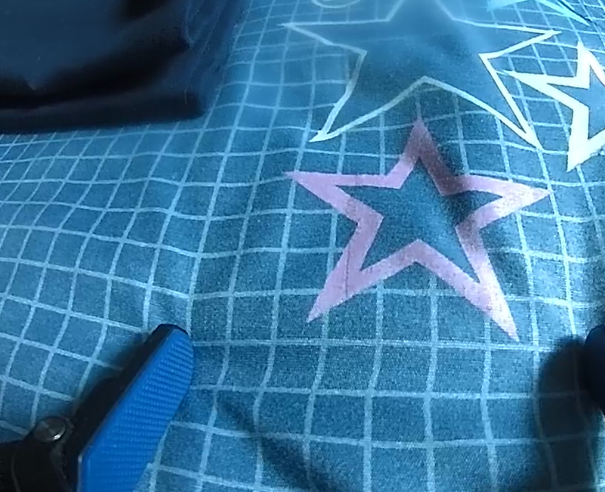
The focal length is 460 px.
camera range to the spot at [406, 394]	3.9 in
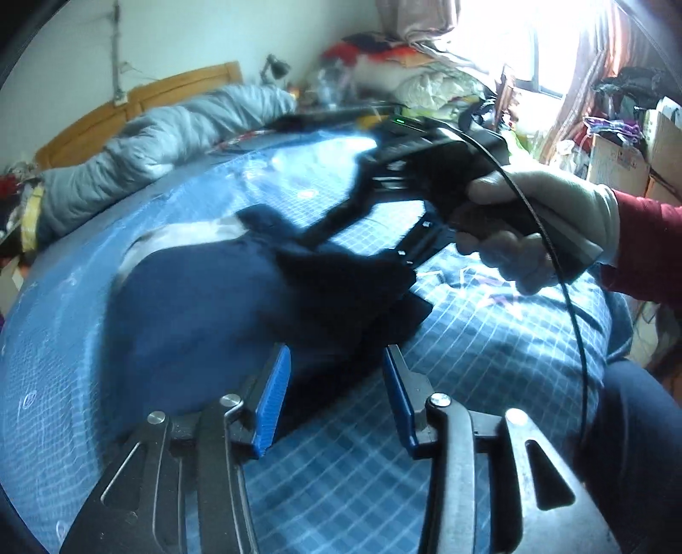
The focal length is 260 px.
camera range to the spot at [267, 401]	3.1 in
